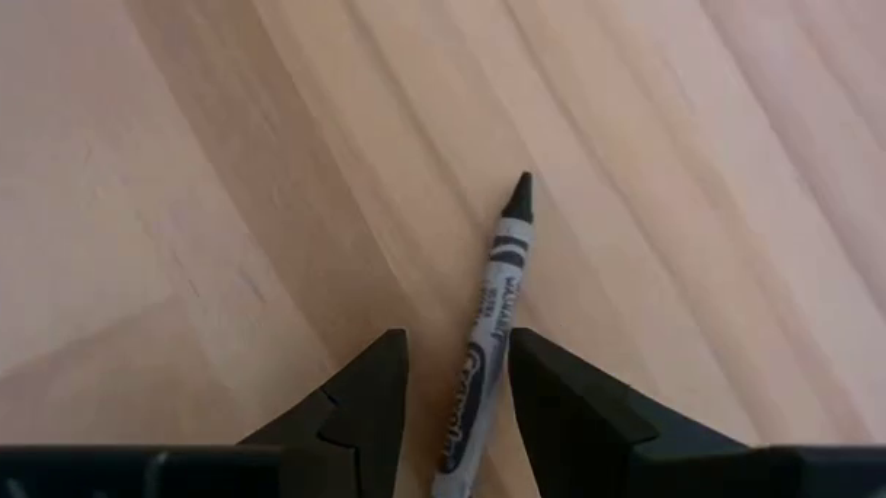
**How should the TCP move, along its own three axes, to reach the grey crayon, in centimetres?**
Right: 0.2 centimetres, down: 1.3 centimetres and back: 0.7 centimetres

